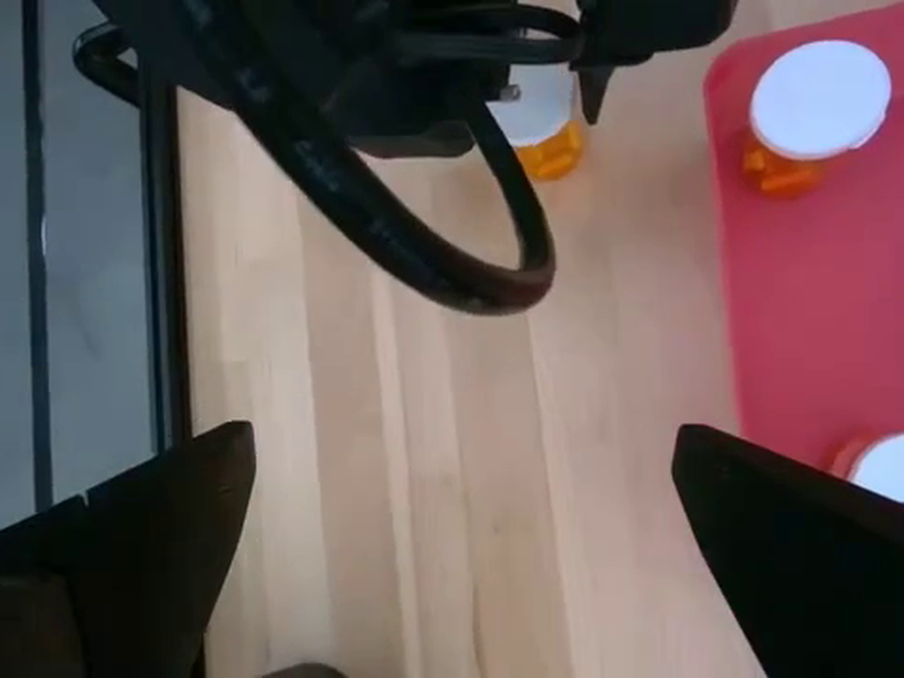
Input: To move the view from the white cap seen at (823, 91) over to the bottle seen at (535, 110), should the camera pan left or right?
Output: left
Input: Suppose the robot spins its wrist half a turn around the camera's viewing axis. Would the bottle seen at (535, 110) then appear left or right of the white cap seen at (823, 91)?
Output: right
